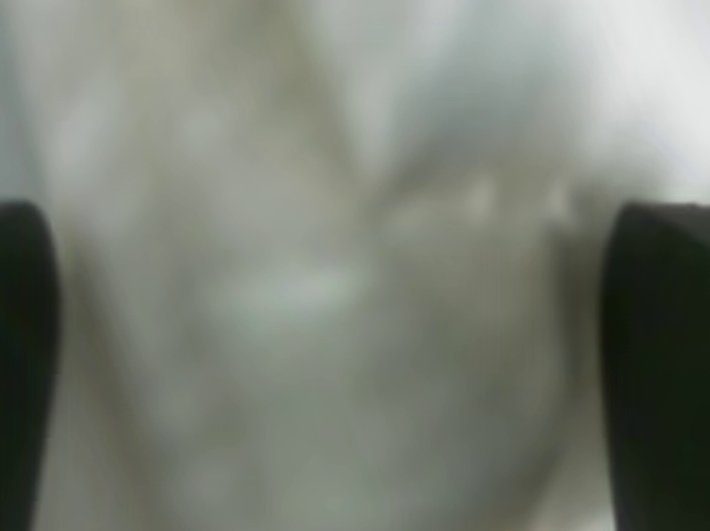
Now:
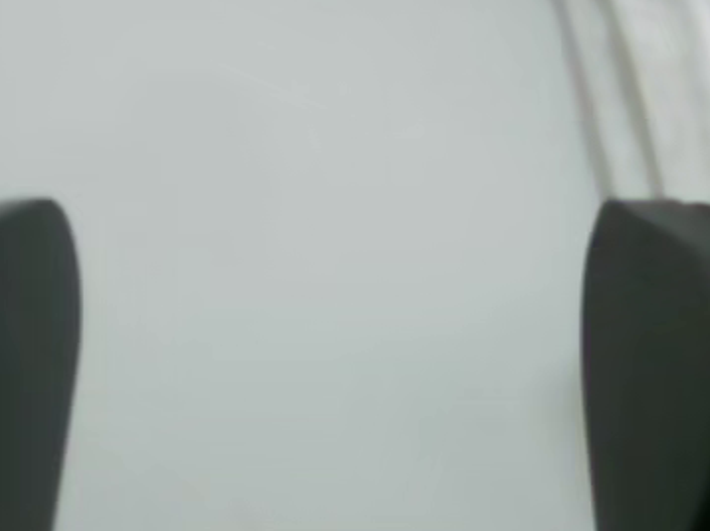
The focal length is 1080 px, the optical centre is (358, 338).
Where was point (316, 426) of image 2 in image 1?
out of view
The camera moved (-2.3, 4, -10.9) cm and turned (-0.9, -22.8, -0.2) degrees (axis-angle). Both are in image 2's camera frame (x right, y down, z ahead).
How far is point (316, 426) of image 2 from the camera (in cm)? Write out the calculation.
Same point in image 1: out of view, so can't triangulate
Estimated depth ≈ 25.9 cm
